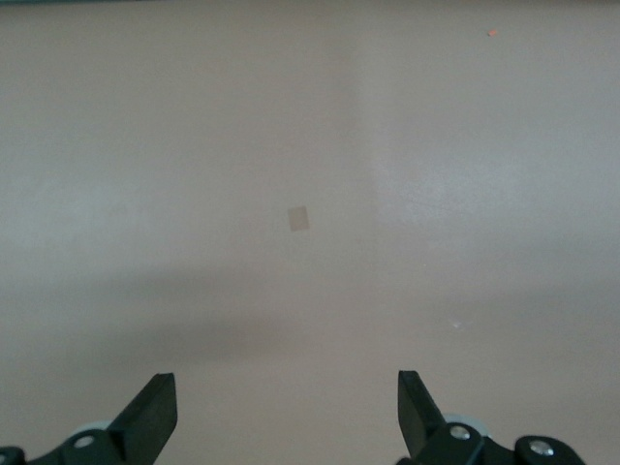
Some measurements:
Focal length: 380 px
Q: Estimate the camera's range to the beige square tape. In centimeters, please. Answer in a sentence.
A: It's roughly 47.4 cm from the lens.
